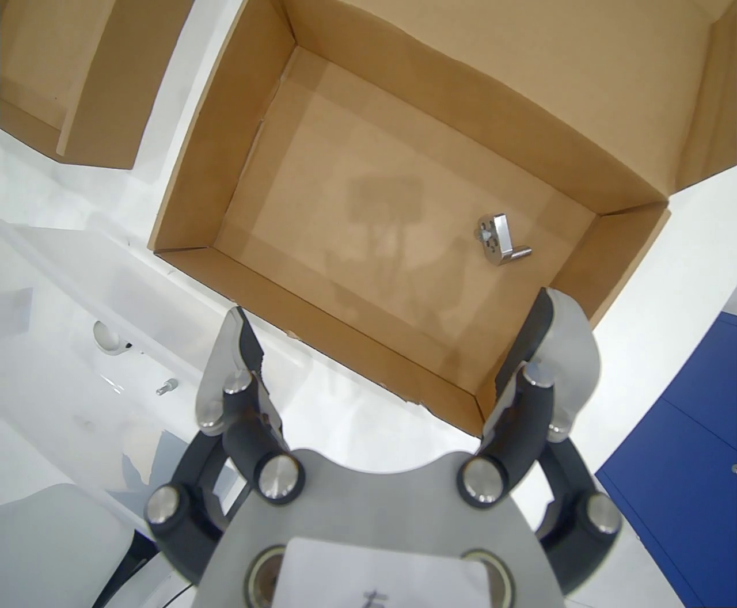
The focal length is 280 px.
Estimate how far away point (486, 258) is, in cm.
25.2
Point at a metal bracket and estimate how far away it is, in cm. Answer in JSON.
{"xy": [501, 240], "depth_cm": 22.3}
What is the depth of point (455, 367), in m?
0.270
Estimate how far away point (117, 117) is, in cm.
22.2
